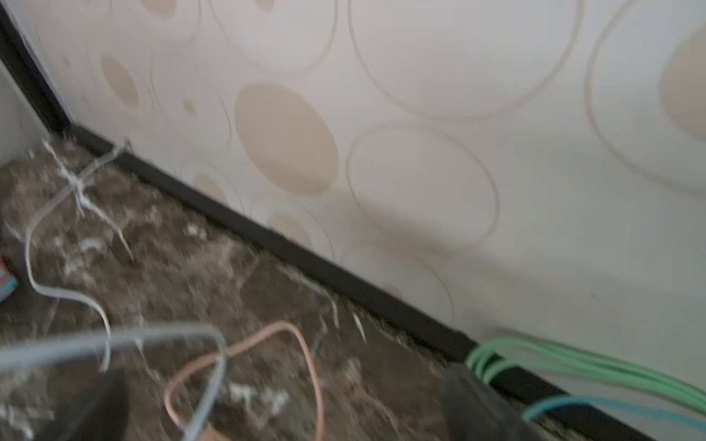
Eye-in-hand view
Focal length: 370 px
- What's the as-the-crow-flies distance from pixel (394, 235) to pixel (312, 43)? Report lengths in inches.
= 5.9
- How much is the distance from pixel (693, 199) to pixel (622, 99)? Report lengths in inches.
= 2.1
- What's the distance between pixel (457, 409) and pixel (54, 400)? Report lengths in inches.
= 12.1
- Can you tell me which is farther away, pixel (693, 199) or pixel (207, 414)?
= pixel (207, 414)
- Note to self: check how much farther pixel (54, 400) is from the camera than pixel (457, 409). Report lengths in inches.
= 6.3
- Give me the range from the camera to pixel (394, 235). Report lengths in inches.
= 11.9
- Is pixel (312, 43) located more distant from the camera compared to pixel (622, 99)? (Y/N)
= Y
